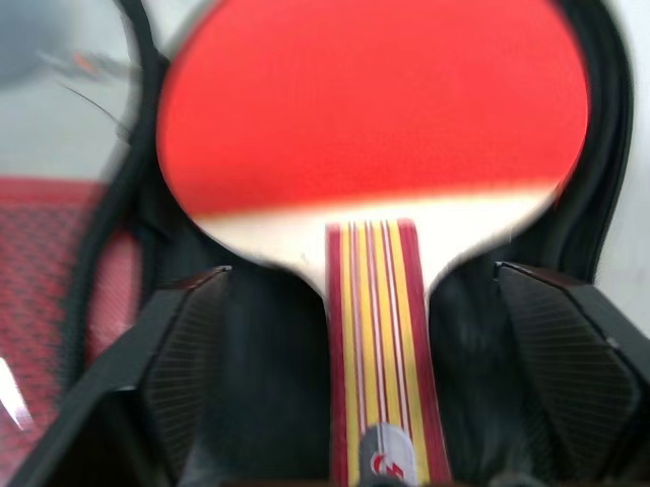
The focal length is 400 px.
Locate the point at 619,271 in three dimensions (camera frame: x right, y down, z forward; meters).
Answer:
(0.102, 0.010, 0.134)

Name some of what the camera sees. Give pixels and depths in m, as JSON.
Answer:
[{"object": "striped handle", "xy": [375, 336], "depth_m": 0.114}]

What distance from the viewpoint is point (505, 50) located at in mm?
148

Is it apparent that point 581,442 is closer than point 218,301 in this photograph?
Yes

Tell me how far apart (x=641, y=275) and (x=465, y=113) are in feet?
0.26

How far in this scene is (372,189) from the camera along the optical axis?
135 millimetres

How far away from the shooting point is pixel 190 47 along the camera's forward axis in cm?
17.1

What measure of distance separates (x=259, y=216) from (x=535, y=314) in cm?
8.6

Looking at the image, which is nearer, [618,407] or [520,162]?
[618,407]

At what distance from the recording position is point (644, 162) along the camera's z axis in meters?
0.15

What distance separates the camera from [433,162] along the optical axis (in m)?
0.14

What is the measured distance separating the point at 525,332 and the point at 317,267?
58 mm

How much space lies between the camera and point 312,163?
0.14 metres

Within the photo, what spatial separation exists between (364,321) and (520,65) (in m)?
0.11

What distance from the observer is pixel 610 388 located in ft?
0.21

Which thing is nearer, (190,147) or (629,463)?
(629,463)

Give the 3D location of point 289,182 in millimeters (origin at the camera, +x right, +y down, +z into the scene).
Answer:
(-10, -21, 140)

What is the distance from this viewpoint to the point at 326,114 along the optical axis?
0.15m
